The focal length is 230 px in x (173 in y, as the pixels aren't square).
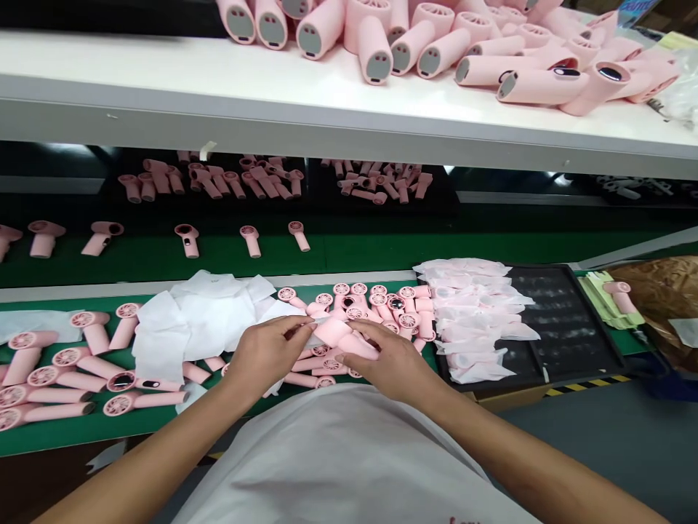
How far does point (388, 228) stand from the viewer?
742 millimetres

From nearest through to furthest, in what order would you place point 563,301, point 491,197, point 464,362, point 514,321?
point 464,362
point 514,321
point 563,301
point 491,197

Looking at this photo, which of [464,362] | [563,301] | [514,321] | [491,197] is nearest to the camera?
[464,362]

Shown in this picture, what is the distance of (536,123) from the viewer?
0.722 ft

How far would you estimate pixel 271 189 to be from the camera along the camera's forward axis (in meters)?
0.723

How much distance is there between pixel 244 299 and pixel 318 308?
165 mm

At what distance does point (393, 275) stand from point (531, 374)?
0.501 meters

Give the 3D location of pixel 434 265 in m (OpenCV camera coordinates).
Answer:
(0.254, 0.013, 0.662)

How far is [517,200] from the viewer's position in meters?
0.918

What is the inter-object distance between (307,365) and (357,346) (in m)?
0.283

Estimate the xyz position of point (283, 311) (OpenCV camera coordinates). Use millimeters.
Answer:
(-143, 144, 508)

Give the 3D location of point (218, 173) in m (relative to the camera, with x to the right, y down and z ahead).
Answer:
(-0.390, -0.354, 0.707)

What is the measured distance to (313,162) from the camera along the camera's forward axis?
0.830 meters

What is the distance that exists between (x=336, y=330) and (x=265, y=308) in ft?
0.839

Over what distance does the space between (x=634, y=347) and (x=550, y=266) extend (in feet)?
1.347

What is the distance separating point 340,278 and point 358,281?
0.051 metres

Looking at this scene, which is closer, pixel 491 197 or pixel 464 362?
pixel 464 362

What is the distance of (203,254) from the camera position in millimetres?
633

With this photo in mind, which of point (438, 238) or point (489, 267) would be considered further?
point (438, 238)

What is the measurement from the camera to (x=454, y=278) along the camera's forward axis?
634 mm

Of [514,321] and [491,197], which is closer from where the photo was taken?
[514,321]

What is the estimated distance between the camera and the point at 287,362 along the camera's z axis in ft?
0.862

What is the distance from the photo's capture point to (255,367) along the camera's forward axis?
0.809 feet
